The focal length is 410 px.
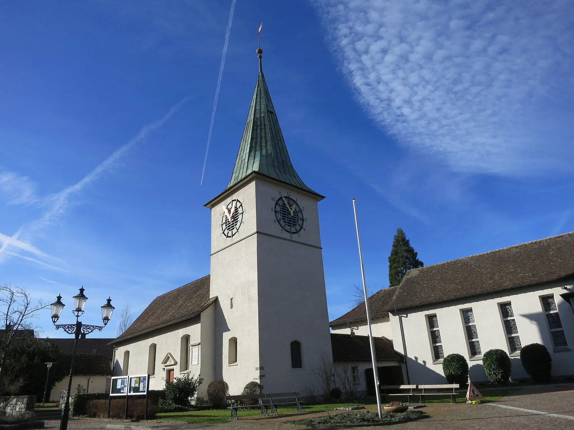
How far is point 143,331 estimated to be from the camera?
28.6 metres

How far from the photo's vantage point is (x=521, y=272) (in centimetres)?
2522

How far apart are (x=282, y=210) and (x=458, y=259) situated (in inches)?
586

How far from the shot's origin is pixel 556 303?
22953 millimetres

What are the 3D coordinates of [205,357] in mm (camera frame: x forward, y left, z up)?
(22516, 4418, -7748)

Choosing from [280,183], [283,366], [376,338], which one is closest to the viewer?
[283,366]

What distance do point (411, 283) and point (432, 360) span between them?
6335 mm

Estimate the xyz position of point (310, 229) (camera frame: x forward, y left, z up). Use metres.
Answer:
(26.02, -1.50, -0.90)

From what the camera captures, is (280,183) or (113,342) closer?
(280,183)

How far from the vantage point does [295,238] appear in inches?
976

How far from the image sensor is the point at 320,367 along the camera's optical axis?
22547mm

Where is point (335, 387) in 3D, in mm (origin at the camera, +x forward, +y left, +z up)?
(22469, -2618, -9325)

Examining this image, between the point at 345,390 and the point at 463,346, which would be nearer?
the point at 345,390

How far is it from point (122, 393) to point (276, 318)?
810cm

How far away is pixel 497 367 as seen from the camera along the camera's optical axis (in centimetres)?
2331

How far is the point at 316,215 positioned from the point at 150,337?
1403 cm

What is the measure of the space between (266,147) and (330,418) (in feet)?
60.7

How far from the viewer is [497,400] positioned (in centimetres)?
1620

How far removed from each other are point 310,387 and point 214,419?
25.8 ft

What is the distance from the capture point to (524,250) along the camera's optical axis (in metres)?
27.5

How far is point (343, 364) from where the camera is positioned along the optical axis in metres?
23.7

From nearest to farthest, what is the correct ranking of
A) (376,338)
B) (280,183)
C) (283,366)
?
(283,366), (280,183), (376,338)

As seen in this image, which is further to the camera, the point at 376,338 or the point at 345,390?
the point at 376,338
